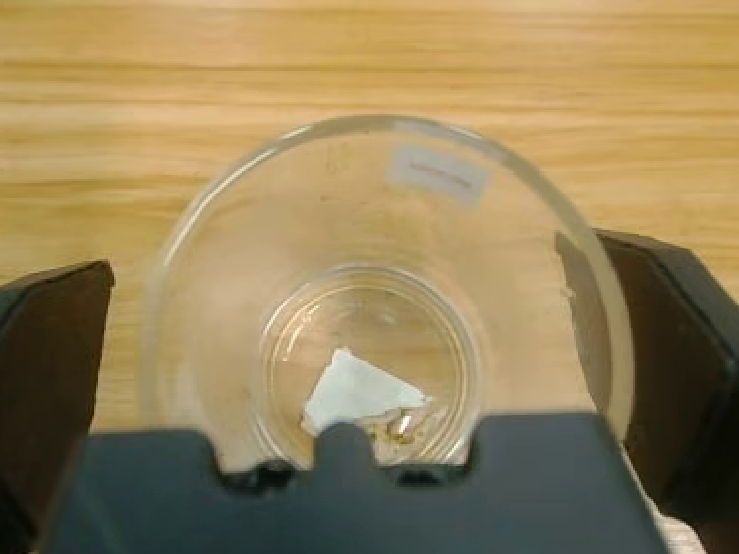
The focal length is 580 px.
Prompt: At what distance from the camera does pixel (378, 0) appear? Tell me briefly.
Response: Close to 193mm.

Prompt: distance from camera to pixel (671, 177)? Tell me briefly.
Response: Estimated at 182mm.

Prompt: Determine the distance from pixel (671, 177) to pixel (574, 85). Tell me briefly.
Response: Just about 40mm.

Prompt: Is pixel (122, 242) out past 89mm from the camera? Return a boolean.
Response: true

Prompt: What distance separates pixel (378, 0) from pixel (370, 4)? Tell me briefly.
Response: About 3mm.

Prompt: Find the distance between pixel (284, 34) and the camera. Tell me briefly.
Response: Pixel (284, 34) sits about 189mm away.

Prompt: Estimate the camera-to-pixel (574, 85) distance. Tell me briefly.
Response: Estimated at 188mm.

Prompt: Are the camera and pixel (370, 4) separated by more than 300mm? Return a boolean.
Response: false

